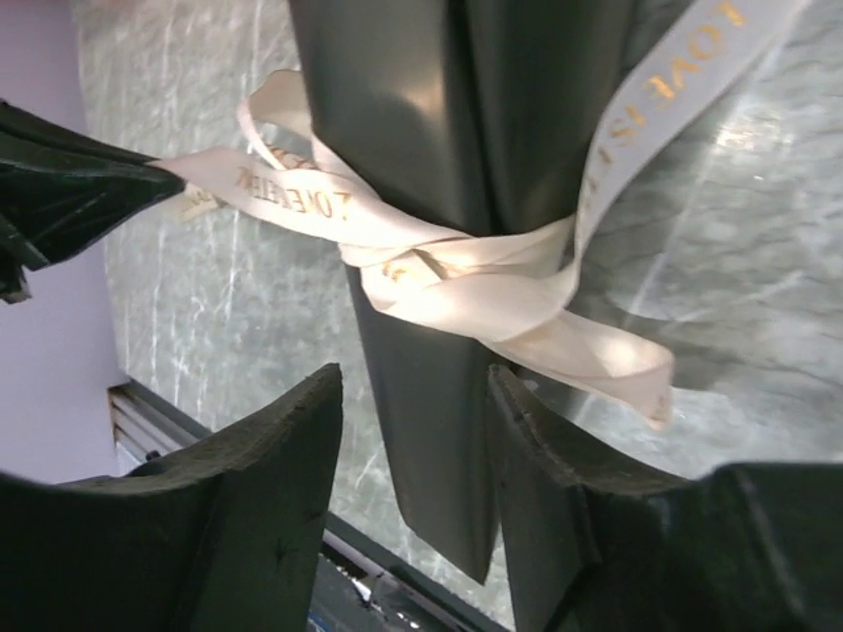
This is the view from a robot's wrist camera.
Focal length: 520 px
> How far in front of the tool tip does the cream ribbon strip at (495, 290) sit along the approach axis, ignoring sideways offset?
A: 0.023 metres B: 0.005 metres C: 0.048 metres D: 0.011 metres
A
> For the next grasp on the cream ribbon strip at (495, 290), shift left or shift right?
A: left B: right
B
